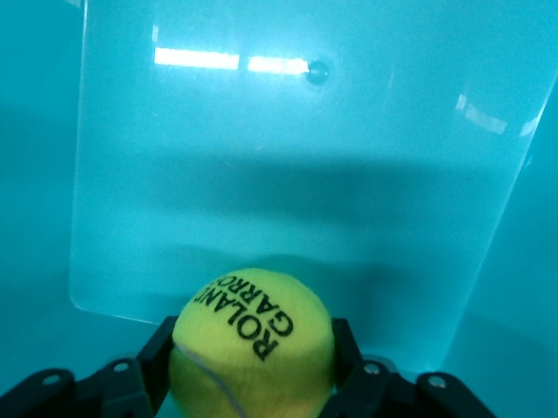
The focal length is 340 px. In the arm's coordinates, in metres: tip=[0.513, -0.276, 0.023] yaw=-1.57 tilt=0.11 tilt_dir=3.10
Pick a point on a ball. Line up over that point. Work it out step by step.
Ball: pixel (253, 354)
Spot straight below the gripper: (261, 310)
Error right in the picture ≈ 0.001 m
Error up in the picture ≈ 0.020 m (measured parallel to the ground, though from here the point appears below the landing spot)
Picture right, in the arm's axes = (cos(yaw), sin(yaw)) = (cos(-1.57), sin(-1.57)) = (0.001, -1.000)
Picture up, in the arm's axes = (-sin(yaw), cos(yaw)) = (1.000, 0.001)
Move = error right × picture right + error up × picture up = 0.001 × (0.001, -1.000) + 0.020 × (1.000, 0.001) = (0.020, -0.001) m
New position = tip + move = (0.513, -0.276) + (0.020, -0.001) = (0.533, -0.277) m
Length of the move = √(0.020² + (-0.001)²) = 0.02002 m
Already lined up (within 0.02 m)? 0.02002 ≥ 0.02, so no
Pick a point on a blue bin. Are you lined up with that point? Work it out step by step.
Blue bin: pixel (361, 150)
Spot straight below the gripper: (261, 310)
Error right in the picture ≈ 0.050 m
Error up in the picture ≈ 0.086 m
Picture right, in the arm's axes = (cos(yaw), sin(yaw)) = (cos(-1.57), sin(-1.57)) = (0.001, -1.000)
Picture up, in the arm's axes = (-sin(yaw), cos(yaw)) = (1.000, 0.001)
Move = error right × picture right + error up × picture up = 0.050 × (0.001, -1.000) + 0.086 × (1.000, 0.001) = (0.086, -0.050) m
New position = tip + move = (0.513, -0.276) + (0.086, -0.050) = (0.599, -0.326) m
Length of the move = √(0.086² + (-0.050)²) = 0.099 m
Lined up (within 0.02 m)? 0.099 ≥ 0.02, so no
